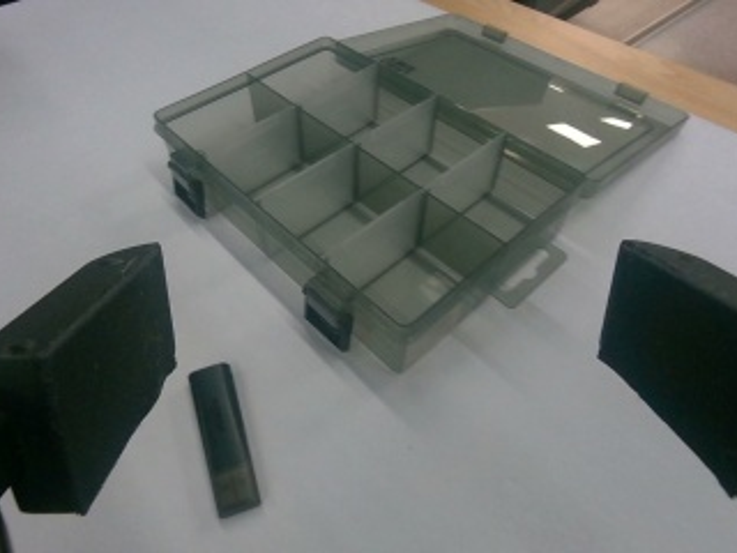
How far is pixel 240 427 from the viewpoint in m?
0.20

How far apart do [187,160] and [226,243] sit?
1.88 inches

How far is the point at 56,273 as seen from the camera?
25.5 cm

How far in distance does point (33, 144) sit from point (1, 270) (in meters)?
0.11

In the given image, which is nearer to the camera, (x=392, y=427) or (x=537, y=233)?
(x=392, y=427)

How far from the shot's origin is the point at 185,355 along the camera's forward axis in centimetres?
22.7

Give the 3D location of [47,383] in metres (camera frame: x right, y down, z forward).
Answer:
(-0.040, 0.013, 0.061)

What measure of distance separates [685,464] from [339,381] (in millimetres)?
143

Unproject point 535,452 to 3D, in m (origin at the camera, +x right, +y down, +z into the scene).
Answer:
(0.067, 0.071, 0.204)

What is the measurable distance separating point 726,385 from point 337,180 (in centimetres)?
21.3

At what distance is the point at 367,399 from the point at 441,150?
0.17m

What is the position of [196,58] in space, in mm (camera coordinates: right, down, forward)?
(-136, -172, 389)

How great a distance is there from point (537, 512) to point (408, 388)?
0.07 metres

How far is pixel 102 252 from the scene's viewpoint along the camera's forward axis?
265 mm

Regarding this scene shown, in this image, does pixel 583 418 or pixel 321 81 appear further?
pixel 321 81

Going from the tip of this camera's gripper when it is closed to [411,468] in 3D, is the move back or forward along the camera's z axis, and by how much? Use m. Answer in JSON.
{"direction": "forward", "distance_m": 0.086}

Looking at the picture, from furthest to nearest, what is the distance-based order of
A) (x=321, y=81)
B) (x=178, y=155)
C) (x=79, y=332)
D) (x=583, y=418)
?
(x=321, y=81), (x=178, y=155), (x=583, y=418), (x=79, y=332)

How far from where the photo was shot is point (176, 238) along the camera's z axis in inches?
10.70

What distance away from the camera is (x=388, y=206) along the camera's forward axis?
0.884 feet

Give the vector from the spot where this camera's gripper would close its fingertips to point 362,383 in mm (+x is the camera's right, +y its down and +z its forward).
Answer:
(-8, 41, 108)

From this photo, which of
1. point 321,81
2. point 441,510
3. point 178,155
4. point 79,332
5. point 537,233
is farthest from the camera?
point 321,81

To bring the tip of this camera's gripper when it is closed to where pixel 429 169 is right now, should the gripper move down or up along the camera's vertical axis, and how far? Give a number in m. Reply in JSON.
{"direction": "up", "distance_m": 0.072}

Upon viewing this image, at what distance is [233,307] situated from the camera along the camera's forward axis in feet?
0.80

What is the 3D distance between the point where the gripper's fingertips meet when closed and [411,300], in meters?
0.14

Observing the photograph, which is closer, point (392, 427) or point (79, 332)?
point (79, 332)

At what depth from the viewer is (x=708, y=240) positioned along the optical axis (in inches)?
10.94

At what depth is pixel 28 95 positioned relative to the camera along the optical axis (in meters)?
0.35
